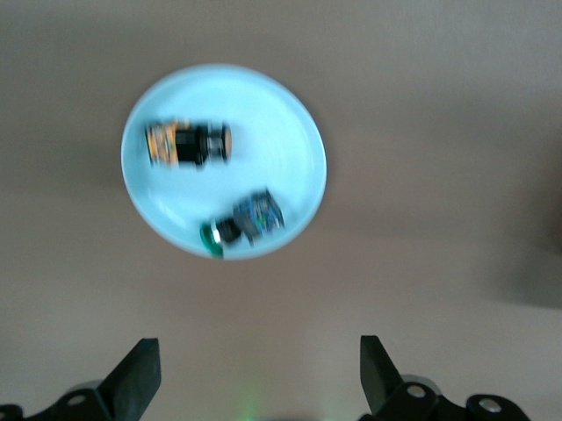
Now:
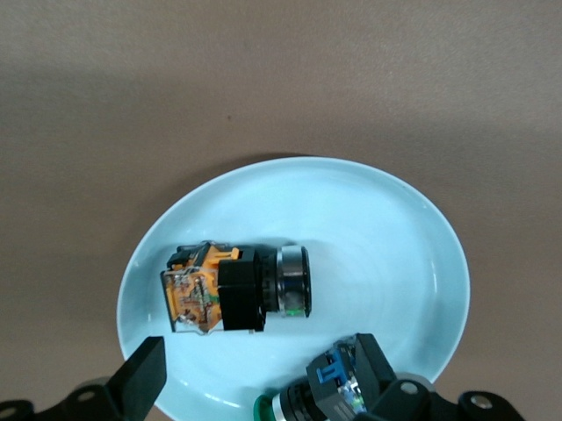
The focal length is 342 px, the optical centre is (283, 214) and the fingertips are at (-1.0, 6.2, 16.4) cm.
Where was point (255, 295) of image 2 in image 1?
[195, 147]
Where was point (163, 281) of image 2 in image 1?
[146, 134]
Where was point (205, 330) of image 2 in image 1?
[169, 165]
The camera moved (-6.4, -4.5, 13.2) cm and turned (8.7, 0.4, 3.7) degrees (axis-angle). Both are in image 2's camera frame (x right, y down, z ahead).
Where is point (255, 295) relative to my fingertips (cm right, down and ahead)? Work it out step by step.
Match in image 1: (195, 147)
Lens distortion: small
With the camera's turn undone = (195, 147) rotated by (-8.7, -0.4, -3.7) degrees = (192, 205)
Shift in y = 205 - 295 = -90 px
Pixels from centre = 205 - 214 = -9 px
Depth = (focal length × move down - pixels from centre × move ahead) / shift = (342 × (-4.5) - (-9) × 13.2) / (-90) = (-1539 - (-118.8)) / (-90) = -1420.2 / (-90) = 15.8 cm
Right of the camera = (x - centre x) × depth / focal length = (255 - 283) × 15.8 / 342 = -1.3 cm
Down from the camera = (y - centre y) × depth / focal length = (295 - 214) × 15.8 / 342 = 3.7 cm
From the fingertips = (right, down, depth) - fingertips = (-1.3, 3.7, 15.8) - (-1.0, 6.2, 16.4) = (-0.3, -2.5, -0.6) cm
Between the fingers? no
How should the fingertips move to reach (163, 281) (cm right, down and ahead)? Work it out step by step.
Match in image 1: (146, 134)
Lens distortion: small
With the camera's turn undone = (146, 134) rotated by (-8.7, -0.4, -3.7) degrees = (143, 196)
Shift in y = 196 - 281 = -85 px
Pixels from centre = 196 - 214 = -18 px
Depth = (focal length × move down - pixels from centre × move ahead) / shift = (342 × (-4.5) - (-18) × 13.2) / (-85) = (-1539 - (-237.6)) / (-85) = -1301.4 / (-85) = 15.3 cm
Right of the camera = (x - centre x) × depth / focal length = (163 - 283) × 15.3 / 342 = -5.4 cm
Down from the camera = (y - centre y) × depth / focal length = (281 - 214) × 15.3 / 342 = 3.0 cm
From the fingertips = (right, down, depth) - fingertips = (-5.4, 3.0, 15.3) - (-1.0, 6.2, 16.4) = (-4.4, -3.2, -1.1) cm
Between the fingers? no
